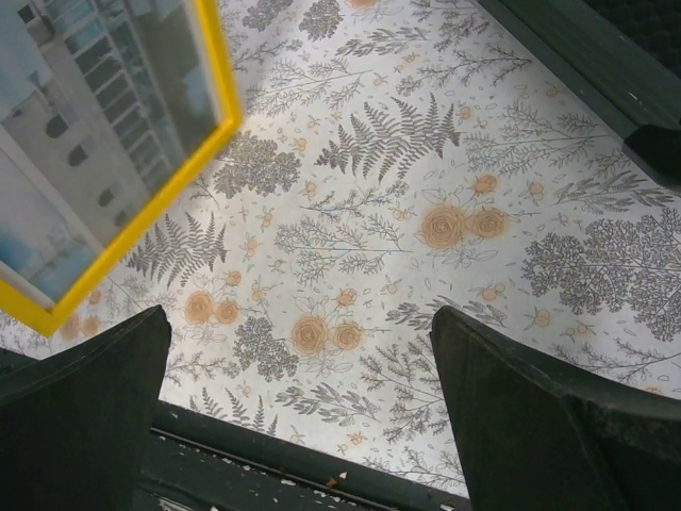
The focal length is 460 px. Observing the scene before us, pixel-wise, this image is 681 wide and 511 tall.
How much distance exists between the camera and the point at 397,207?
0.48m

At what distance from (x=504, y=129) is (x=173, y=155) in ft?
1.09

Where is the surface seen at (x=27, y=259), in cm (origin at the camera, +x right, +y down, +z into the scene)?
(-26.5, 0.3, 36.5)

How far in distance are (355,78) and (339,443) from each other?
394mm

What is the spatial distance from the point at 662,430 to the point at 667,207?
0.41 m

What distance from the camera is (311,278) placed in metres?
0.49

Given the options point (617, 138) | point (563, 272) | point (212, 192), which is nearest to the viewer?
point (617, 138)

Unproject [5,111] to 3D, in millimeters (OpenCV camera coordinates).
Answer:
(-223, -97, 287)

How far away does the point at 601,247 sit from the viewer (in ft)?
1.33

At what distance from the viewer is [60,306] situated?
0.42 meters

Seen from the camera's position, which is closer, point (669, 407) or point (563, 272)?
point (669, 407)

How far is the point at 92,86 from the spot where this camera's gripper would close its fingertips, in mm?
290

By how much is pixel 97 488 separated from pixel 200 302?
0.45 m

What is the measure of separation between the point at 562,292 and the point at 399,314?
141 millimetres

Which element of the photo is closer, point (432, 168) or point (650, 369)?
point (650, 369)

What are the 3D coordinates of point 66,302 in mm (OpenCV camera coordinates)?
(-269, 46, 427)

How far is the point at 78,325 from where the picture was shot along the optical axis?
58.9cm

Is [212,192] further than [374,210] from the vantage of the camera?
Yes

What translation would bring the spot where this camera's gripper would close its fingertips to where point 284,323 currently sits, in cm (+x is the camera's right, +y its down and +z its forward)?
(-4.7, 5.2, 34.0)

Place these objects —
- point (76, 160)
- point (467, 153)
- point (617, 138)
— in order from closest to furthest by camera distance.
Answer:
point (617, 138)
point (76, 160)
point (467, 153)

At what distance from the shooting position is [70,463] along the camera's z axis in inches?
3.25

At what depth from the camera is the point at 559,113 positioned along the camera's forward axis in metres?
0.45

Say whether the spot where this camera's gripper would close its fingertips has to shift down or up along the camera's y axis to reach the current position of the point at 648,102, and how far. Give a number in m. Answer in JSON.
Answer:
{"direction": "up", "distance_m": 0.101}

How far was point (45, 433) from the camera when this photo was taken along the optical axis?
74mm

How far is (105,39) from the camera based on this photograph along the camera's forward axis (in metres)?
0.32

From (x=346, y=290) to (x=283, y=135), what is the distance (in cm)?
20.7

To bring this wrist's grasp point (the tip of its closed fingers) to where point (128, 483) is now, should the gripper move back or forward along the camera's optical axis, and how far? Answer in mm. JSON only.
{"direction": "back", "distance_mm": 38}
